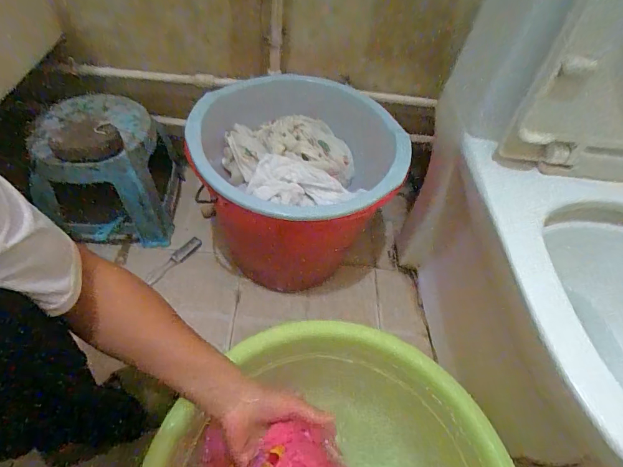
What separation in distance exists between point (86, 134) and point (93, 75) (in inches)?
7.74

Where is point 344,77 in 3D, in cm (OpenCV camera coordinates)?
(7.6, -36.8, 84.4)

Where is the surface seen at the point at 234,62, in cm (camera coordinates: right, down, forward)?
(-16.6, -36.7, 75.8)

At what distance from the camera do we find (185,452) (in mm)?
469

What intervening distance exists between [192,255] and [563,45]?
0.733 metres

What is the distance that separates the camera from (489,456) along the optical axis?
0.510 m

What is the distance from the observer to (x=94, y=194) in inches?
27.42

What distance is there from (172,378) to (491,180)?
50.8cm

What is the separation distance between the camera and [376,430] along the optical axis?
22.73 inches

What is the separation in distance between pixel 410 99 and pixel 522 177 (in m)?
0.339

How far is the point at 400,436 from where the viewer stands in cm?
56.7

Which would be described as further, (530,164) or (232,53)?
(232,53)

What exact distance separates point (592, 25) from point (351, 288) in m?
0.578

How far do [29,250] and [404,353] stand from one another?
0.478m

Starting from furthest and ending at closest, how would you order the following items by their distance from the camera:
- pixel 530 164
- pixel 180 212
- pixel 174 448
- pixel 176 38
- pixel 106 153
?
1. pixel 180 212
2. pixel 176 38
3. pixel 106 153
4. pixel 530 164
5. pixel 174 448

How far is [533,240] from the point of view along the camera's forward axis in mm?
568

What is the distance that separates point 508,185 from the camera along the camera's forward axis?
0.547 m

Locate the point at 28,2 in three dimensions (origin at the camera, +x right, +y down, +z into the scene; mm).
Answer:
(-572, -466, 693)

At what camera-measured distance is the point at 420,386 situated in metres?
0.553

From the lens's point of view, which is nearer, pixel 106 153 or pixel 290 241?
pixel 106 153

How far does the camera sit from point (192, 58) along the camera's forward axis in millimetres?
755

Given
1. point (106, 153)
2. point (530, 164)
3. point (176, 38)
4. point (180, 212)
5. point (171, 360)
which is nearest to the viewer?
point (171, 360)

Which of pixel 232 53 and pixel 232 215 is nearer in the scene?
pixel 232 53
